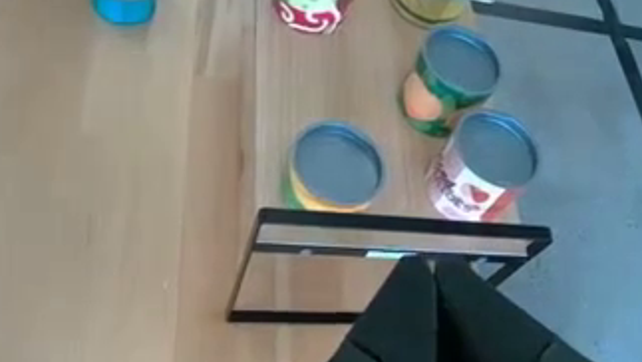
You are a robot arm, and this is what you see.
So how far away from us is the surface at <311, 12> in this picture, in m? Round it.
about 0.49m
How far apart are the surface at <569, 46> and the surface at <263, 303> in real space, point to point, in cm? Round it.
about 196cm
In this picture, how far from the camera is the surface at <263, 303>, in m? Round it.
about 0.55m
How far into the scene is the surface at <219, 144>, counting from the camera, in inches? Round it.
about 24in
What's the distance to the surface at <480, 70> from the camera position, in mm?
about 462mm
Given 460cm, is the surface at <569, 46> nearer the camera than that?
yes
